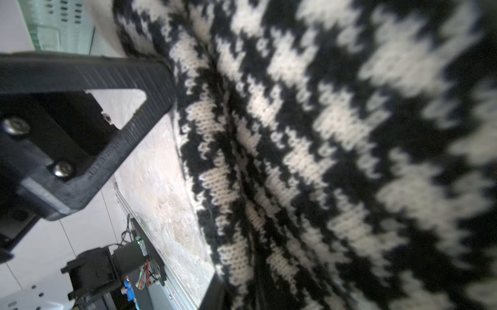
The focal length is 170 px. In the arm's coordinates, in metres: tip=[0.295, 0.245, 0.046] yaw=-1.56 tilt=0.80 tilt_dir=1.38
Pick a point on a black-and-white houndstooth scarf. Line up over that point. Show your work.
Black-and-white houndstooth scarf: at (335, 117)
Where the gripper would land: (257, 249)
Error right in the picture ≈ 0.032 m
Error up in the picture ≈ 0.073 m
Picture right, in the arm's axes = (cos(yaw), sin(yaw)) = (cos(-1.56), sin(-1.56)) = (0.011, -1.000)
Picture up, in the arm's axes = (-sin(yaw), cos(yaw)) = (1.000, 0.011)
Move = error right × picture right + error up × picture up = 0.032 × (0.011, -1.000) + 0.073 × (1.000, 0.011) = (0.073, -0.031) m
Target = tip + move = (0.295, 0.245) + (0.073, -0.031) = (0.368, 0.214) m
Distance to move = √(0.073² + (-0.031)²) = 0.079 m
Lined up already (within 0.02 m)? 0.079 ≥ 0.02, so no
